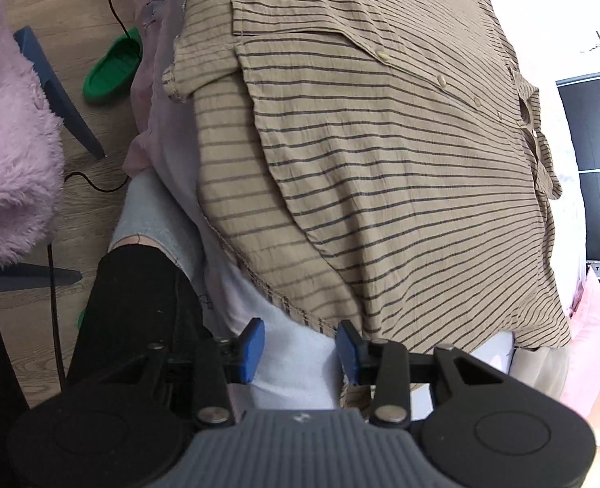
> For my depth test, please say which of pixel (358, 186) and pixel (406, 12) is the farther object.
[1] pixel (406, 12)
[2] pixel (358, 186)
1
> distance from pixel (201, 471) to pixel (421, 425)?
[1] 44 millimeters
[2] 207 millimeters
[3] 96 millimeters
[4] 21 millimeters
1
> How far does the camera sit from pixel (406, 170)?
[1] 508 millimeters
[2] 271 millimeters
2
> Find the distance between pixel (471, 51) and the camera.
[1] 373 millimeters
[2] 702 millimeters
1
